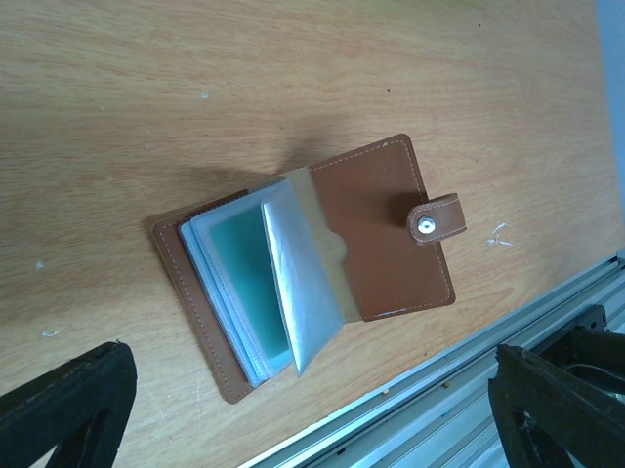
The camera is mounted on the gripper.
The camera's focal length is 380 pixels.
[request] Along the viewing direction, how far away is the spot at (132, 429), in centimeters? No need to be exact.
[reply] 18 centimeters
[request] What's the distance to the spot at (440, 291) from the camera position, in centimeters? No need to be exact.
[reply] 22 centimeters
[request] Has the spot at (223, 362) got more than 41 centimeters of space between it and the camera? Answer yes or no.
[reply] no
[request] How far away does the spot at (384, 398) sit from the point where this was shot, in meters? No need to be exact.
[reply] 0.28 meters
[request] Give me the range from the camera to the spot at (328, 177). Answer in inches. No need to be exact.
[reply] 9 inches
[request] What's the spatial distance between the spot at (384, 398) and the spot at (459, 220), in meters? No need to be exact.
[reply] 0.16 meters
